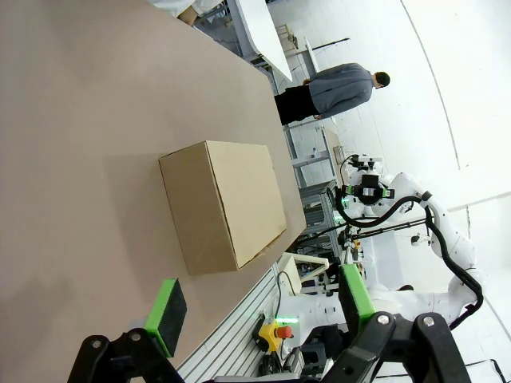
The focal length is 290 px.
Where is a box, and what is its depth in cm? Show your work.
Location: (220, 183)
Edges: (209, 141), (242, 265)
Size in pixels = √((242 − 209)² + (265 − 141)²) = 128 px
Physical size ≈ 18.5 cm
Distance = focal length × physical size ÷ size in pixels = 290 × 18.5 ÷ 128 = 41.9 cm
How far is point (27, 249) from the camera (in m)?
0.199
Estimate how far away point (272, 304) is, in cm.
96.3
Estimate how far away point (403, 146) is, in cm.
369.1
